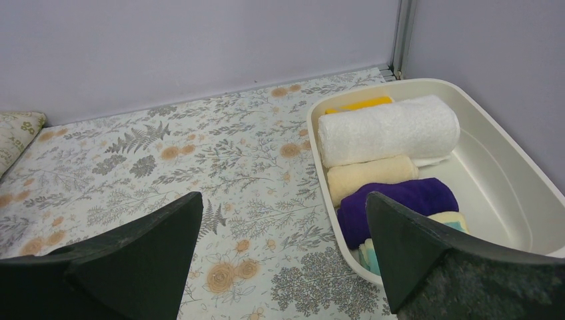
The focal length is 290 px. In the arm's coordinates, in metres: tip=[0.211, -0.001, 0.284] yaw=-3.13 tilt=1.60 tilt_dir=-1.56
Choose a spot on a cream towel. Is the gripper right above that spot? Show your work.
Cream towel: at (370, 176)
Spot straight below the gripper: below the image
Offset right in the image: about 0.092 m
Offset up in the image: about 0.185 m
Image right, in the arm's axes = (cos(yaw), sin(yaw)) = (cos(-3.13), sin(-3.13)) = (-1.000, -0.012)
Image up, in the arm's axes = (-sin(yaw), cos(yaw)) = (0.012, -1.000)
Move = offset right * image right + offset up * image up = 0.092 * (-1.000, -0.012) + 0.185 * (0.012, -1.000) = (-0.090, -0.186) m
Target = tip + move = (0.211, -0.001) + (-0.090, -0.186) = (0.121, -0.187) m
Distance to move = sqrt((-0.090)^2 + (-0.186)^2) = 0.207 m
Lined up (within 0.02 m)? 0.207 >= 0.02, so no
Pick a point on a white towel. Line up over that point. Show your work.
White towel: at (390, 129)
Spot straight below the gripper: below the image
Offset right in the image: about 0.131 m
Offset up in the image: about 0.245 m
Image right, in the arm's axes = (cos(yaw), sin(yaw)) = (cos(-3.13), sin(-3.13)) = (-1.000, -0.012)
Image up, in the arm's axes = (-sin(yaw), cos(yaw)) = (0.012, -1.000)
Move = offset right * image right + offset up * image up = 0.131 * (-1.000, -0.012) + 0.245 * (0.012, -1.000) = (-0.128, -0.247) m
Target = tip + move = (0.211, -0.001) + (-0.128, -0.247) = (0.083, -0.248) m
Distance to move = sqrt((-0.128)^2 + (-0.247)^2) = 0.278 m
Already lined up (within 0.02 m)? 0.278 >= 0.02, so no
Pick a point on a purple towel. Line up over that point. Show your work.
Purple towel: at (424, 196)
Spot straight below the gripper: below the image
Offset right in the image: about 0.154 m
Offset up in the image: about 0.134 m
Image right, in the arm's axes = (cos(yaw), sin(yaw)) = (cos(-3.13), sin(-3.13)) = (-1.000, -0.012)
Image up, in the arm's axes = (-sin(yaw), cos(yaw)) = (0.012, -1.000)
Move = offset right * image right + offset up * image up = 0.154 * (-1.000, -0.012) + 0.134 * (0.012, -1.000) = (-0.152, -0.136) m
Target = tip + move = (0.211, -0.001) + (-0.152, -0.136) = (0.059, -0.137) m
Distance to move = sqrt((-0.152)^2 + (-0.136)^2) = 0.204 m
Already lined up (within 0.02 m)? 0.204 >= 0.02, so no
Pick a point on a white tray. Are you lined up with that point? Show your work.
White tray: at (506, 194)
Spot straight below the gripper: below the image
Offset right in the image: about 0.280 m
Offset up in the image: about 0.152 m
Image right, in the arm's axes = (cos(yaw), sin(yaw)) = (cos(-3.13), sin(-3.13)) = (-1.000, -0.012)
Image up, in the arm's axes = (-sin(yaw), cos(yaw)) = (0.012, -1.000)
Move = offset right * image right + offset up * image up = 0.280 * (-1.000, -0.012) + 0.152 * (0.012, -1.000) = (-0.278, -0.155) m
Target = tip + move = (0.211, -0.001) + (-0.278, -0.155) = (-0.067, -0.156) m
Distance to move = sqrt((-0.278)^2 + (-0.155)^2) = 0.318 m
Lined up (within 0.02 m)? 0.318 >= 0.02, so no
